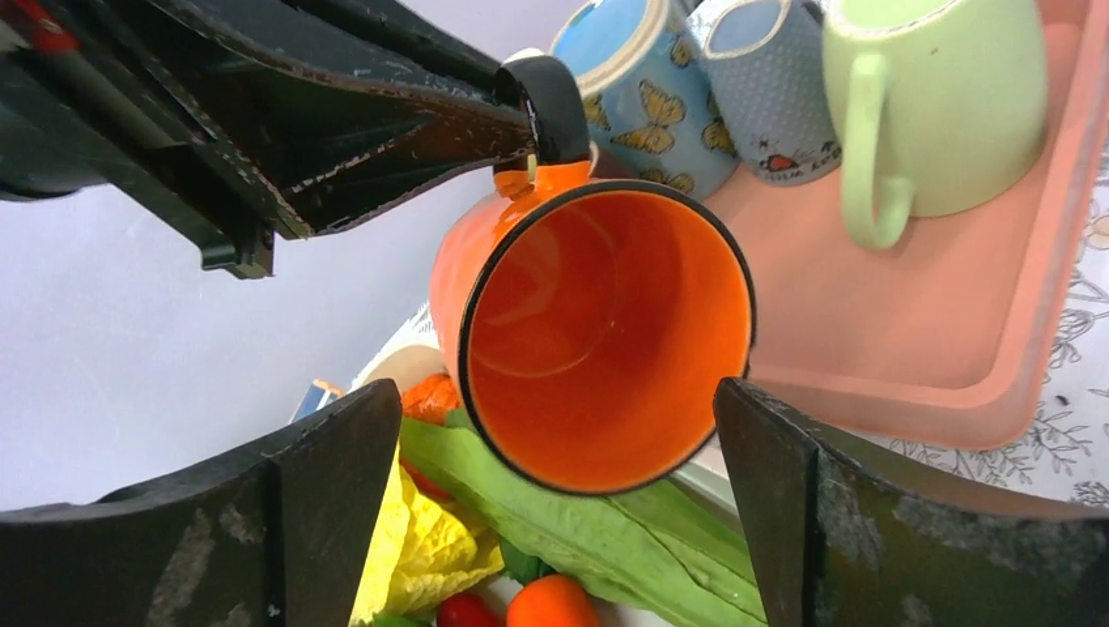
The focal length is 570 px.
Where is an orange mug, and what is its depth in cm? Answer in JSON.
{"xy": [590, 293], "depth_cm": 21.0}
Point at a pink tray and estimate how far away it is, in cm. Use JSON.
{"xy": [906, 332], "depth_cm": 25.4}
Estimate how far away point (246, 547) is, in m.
0.08
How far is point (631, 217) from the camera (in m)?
0.18
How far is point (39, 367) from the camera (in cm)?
47.9
